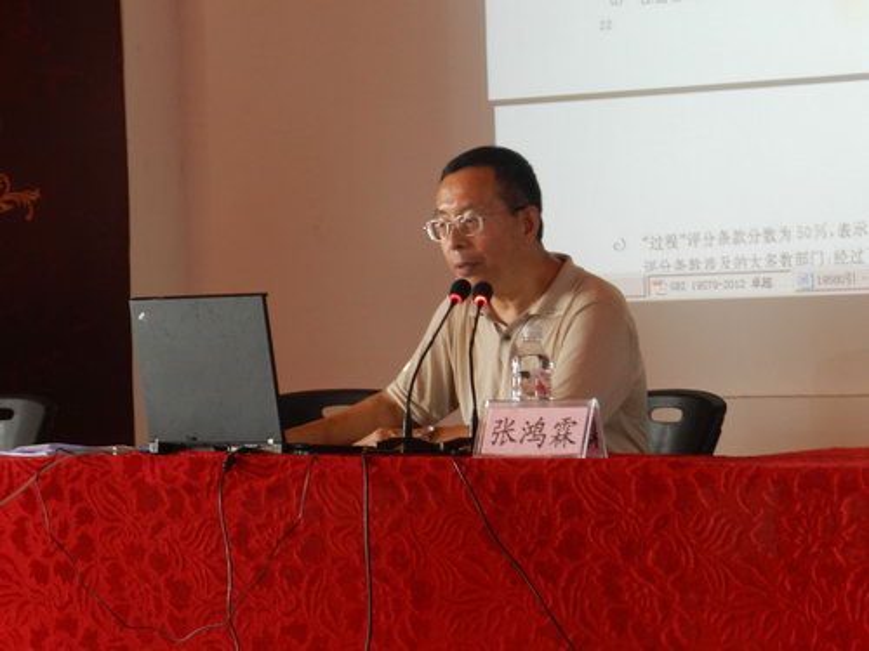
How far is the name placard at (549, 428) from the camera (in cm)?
463.0
